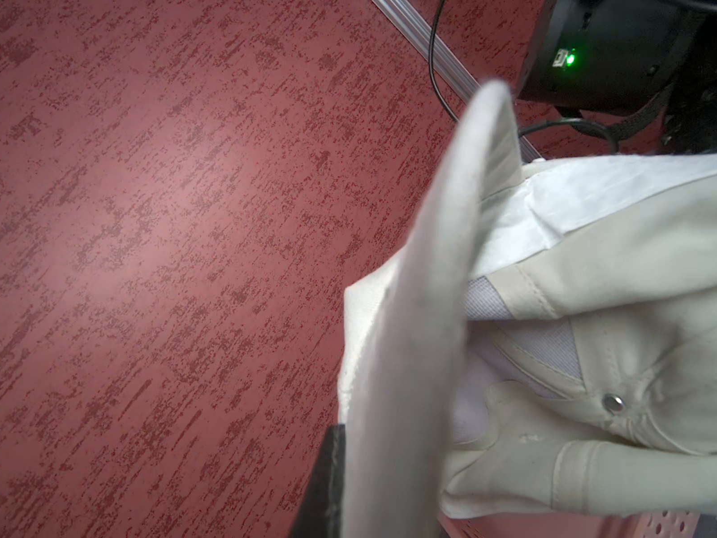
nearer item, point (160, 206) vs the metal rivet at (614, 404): The metal rivet at (614, 404)
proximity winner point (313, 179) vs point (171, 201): Point (171, 201)
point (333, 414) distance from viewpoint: 55.7 cm
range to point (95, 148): 44.0 cm
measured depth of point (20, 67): 41.3 cm
